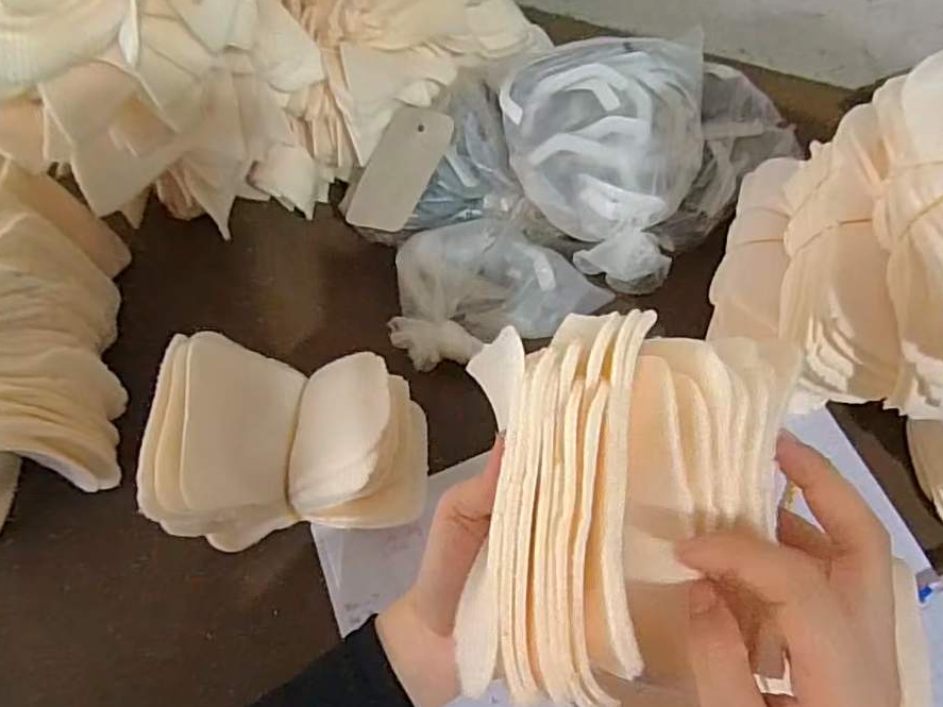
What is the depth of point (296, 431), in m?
0.35
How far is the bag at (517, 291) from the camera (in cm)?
46.8
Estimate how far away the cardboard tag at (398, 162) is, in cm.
49.3
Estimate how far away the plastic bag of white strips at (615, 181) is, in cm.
48.0
